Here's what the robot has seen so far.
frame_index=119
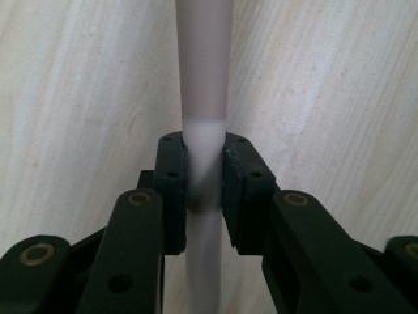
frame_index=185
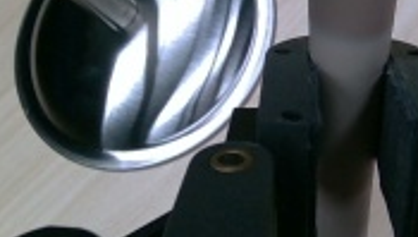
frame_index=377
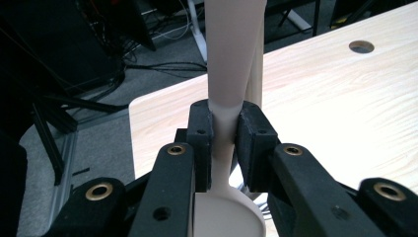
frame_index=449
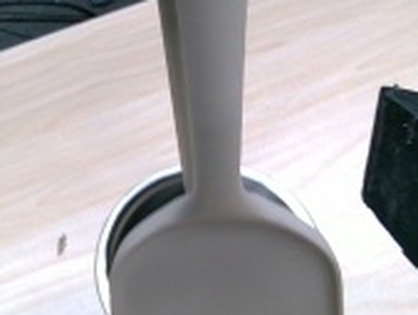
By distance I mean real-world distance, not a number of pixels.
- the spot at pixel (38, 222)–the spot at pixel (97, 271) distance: 63mm
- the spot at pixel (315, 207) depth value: 382mm
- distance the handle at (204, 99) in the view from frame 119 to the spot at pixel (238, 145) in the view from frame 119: 23mm
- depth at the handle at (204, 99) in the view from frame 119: 82mm
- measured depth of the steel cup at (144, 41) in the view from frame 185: 273mm
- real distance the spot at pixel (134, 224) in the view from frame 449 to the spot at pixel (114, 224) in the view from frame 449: 14mm
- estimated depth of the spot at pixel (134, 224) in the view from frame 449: 369mm
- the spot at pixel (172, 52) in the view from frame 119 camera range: 128mm
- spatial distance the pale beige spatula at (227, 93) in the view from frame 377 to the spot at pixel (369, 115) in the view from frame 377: 401mm
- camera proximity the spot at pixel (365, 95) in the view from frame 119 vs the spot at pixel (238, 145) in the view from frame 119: the spot at pixel (238, 145) in the view from frame 119
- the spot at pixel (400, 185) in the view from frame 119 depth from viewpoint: 140mm
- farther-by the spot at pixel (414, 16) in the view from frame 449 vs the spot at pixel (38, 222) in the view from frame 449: 106mm
